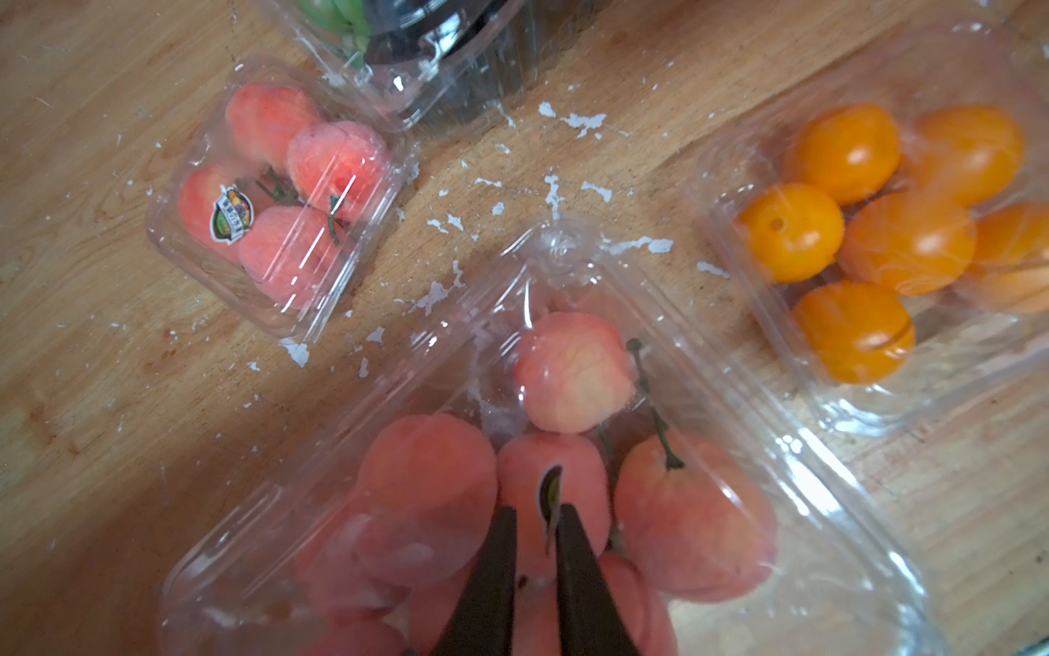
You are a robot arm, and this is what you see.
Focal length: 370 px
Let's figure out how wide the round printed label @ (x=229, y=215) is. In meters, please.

0.018m

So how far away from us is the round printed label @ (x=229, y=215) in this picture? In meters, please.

0.159m

